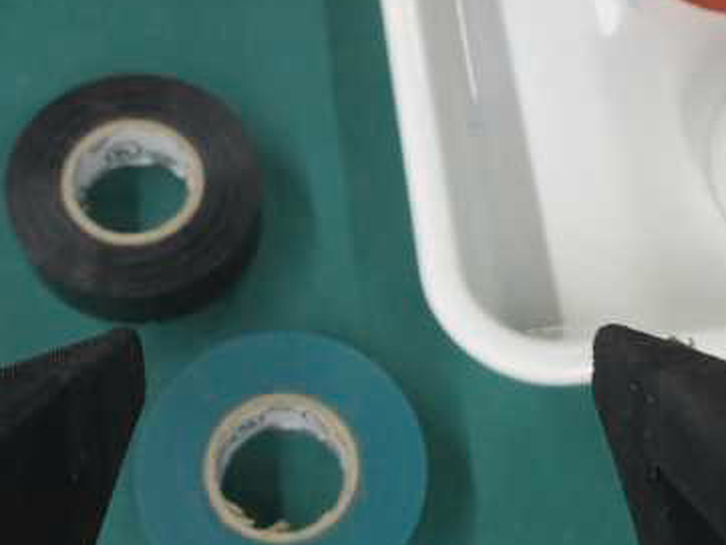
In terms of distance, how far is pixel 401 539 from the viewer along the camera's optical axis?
0.31 m

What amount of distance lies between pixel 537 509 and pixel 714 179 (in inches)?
4.26

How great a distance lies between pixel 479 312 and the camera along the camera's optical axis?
12.07 inches

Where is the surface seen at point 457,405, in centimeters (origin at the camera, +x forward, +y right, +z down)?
(33.8, 2.5, 3.5)

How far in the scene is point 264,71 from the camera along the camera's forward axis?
0.38m

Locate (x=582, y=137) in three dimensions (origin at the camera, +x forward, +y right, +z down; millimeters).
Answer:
(373, 63, -38)

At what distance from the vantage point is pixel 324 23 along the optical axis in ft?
1.26

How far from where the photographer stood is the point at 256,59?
1.243 ft

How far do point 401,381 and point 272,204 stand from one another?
62 mm

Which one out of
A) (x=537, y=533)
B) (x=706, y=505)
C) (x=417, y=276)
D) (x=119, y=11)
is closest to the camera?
(x=706, y=505)

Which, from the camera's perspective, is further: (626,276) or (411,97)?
(626,276)

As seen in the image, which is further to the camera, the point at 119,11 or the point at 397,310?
the point at 119,11

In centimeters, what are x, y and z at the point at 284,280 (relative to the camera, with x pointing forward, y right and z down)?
(35.0, -2.1, 0.2)

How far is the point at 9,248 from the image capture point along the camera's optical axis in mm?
350

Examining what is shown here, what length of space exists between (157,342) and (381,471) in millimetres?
70

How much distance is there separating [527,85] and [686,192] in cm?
5.5

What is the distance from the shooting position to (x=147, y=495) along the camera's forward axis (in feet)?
1.02

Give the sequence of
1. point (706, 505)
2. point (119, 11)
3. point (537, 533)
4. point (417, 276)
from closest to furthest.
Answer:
point (706, 505) < point (537, 533) < point (417, 276) < point (119, 11)

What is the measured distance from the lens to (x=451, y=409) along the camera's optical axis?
13.29 inches

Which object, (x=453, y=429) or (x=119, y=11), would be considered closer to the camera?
(x=453, y=429)

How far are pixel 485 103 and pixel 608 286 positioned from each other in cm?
6.5

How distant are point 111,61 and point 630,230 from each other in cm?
15.4

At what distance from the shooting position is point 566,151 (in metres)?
0.37
